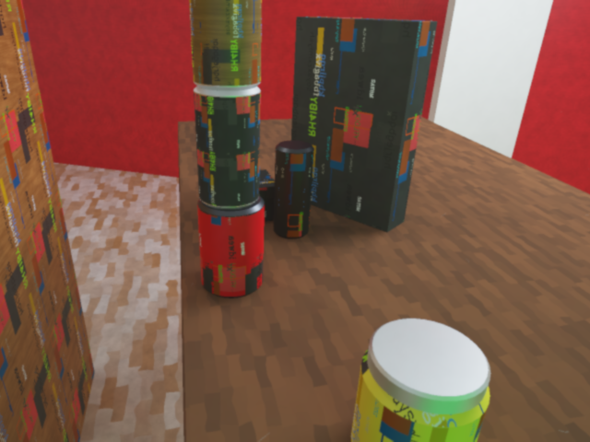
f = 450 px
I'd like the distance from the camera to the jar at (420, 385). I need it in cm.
27.8cm
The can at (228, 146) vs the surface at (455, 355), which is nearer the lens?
the surface at (455, 355)
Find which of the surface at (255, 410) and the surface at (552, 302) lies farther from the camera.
the surface at (552, 302)
